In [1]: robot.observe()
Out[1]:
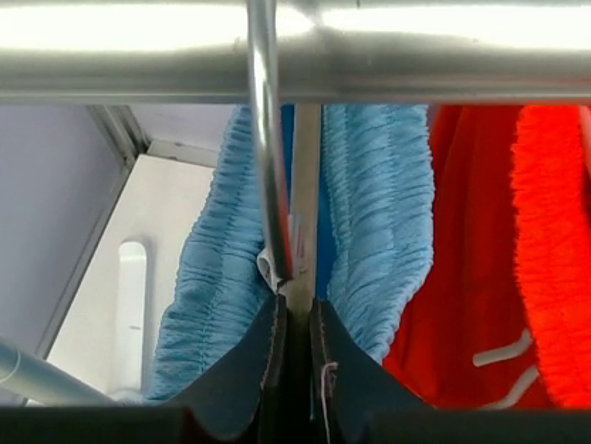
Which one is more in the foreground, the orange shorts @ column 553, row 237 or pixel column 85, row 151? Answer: The orange shorts @ column 553, row 237.
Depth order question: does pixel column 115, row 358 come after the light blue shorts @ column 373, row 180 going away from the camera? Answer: Yes.
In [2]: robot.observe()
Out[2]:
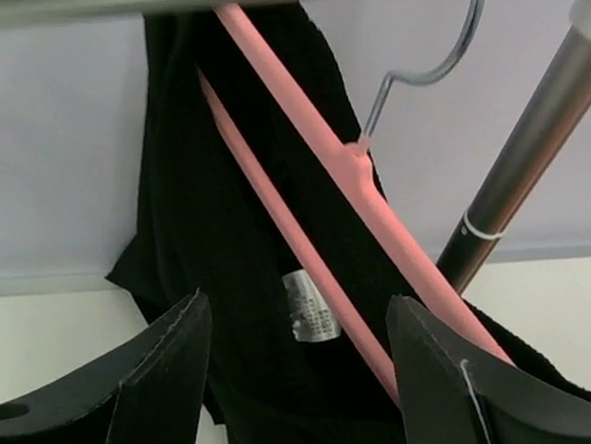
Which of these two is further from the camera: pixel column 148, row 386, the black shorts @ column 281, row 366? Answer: The black shorts @ column 281, row 366.
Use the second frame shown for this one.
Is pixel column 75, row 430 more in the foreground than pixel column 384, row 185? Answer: Yes.
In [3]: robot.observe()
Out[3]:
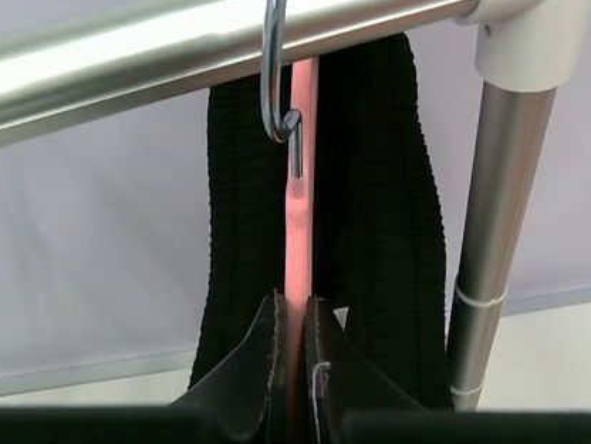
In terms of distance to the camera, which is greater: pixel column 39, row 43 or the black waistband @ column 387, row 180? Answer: The black waistband @ column 387, row 180.
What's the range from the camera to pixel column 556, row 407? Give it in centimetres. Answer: Approximately 52.8 cm.
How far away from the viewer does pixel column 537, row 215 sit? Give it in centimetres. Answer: Approximately 51.9 cm.
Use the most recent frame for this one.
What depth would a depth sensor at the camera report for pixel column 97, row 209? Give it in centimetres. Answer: Approximately 45.2 cm.
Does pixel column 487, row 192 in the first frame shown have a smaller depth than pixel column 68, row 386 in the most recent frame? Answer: Yes.
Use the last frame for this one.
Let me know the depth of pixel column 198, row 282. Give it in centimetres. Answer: Approximately 53.7 cm.
